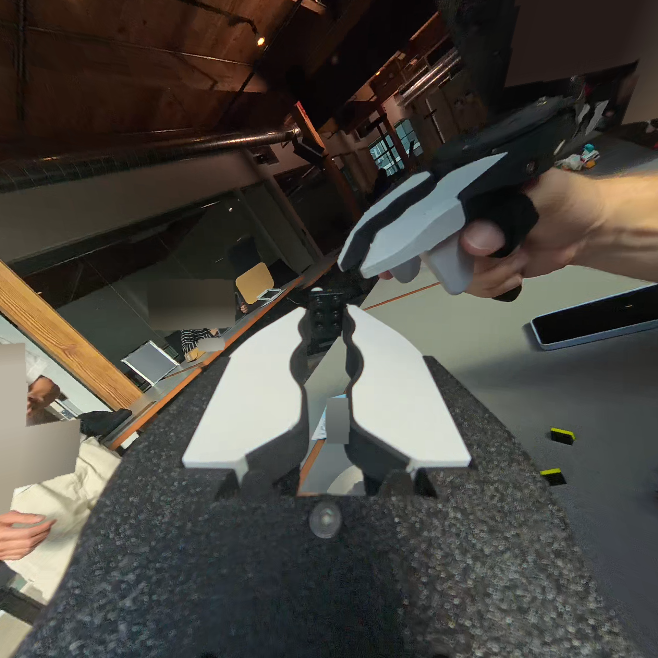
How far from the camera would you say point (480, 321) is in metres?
about 0.50m
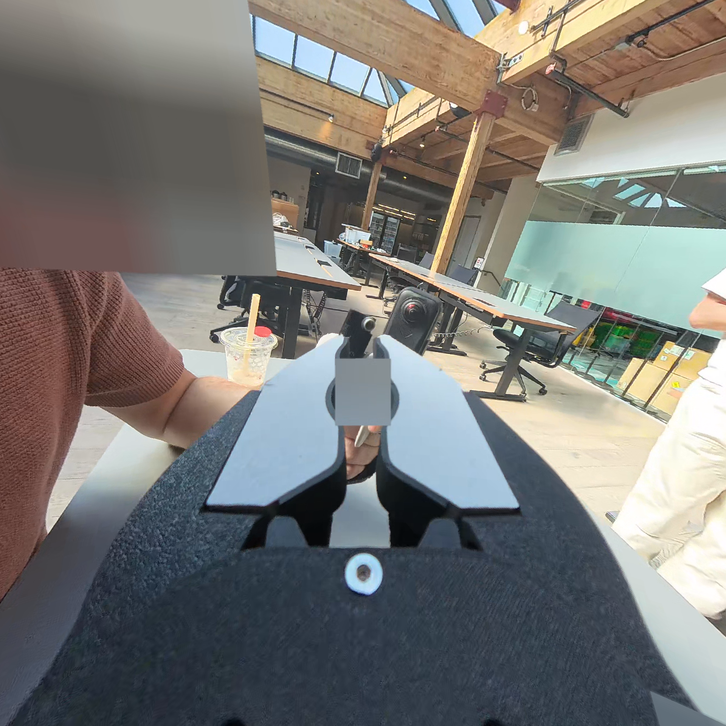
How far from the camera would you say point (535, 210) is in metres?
about 4.88m
